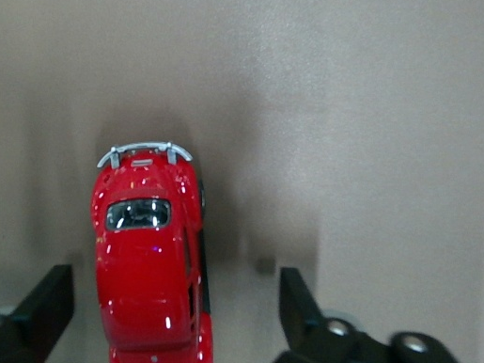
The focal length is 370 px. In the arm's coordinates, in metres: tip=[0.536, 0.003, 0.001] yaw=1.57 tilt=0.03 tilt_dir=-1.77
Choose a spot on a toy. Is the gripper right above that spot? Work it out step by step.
Toy: pixel (148, 266)
Going straight down, the gripper lands at: (180, 277)
Offset right in the image ≈ -0.008 m
Offset up in the image ≈ 0.021 m
Image right, in the arm's axes = (cos(yaw), sin(yaw)) = (cos(1.57), sin(1.57)) = (0.001, 1.000)
Image up, in the arm's axes = (-sin(yaw), cos(yaw)) = (-1.000, 0.001)
Move = offset right × image right + offset up × image up = -0.008 × (0.001, 1.000) + 0.021 × (-1.000, 0.001) = (-0.021, -0.008) m
New position = tip + move = (0.536, 0.003) + (-0.021, -0.008) = (0.515, -0.005) m
Length of the move = √((-0.021)² + (-0.008)²) = 0.022 m
Lined up (within 0.02 m)? 0.022 ≥ 0.02, so no
